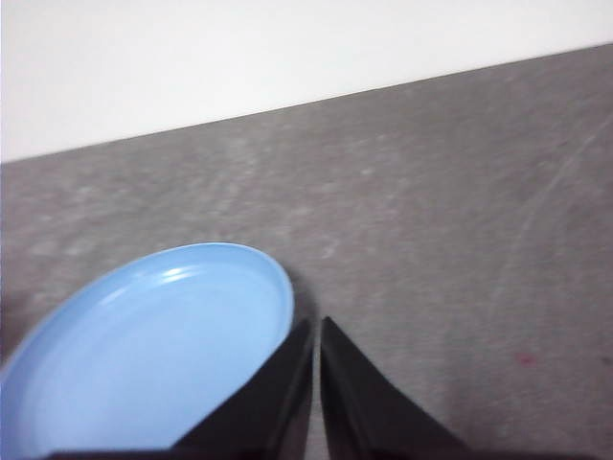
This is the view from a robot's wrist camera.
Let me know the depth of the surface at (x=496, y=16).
23.9 inches.
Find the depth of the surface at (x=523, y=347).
9.4 inches.
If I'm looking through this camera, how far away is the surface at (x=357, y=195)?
16.6 inches.
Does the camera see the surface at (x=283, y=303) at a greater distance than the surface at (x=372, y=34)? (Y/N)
N.
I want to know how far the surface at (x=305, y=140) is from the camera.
22.6 inches.
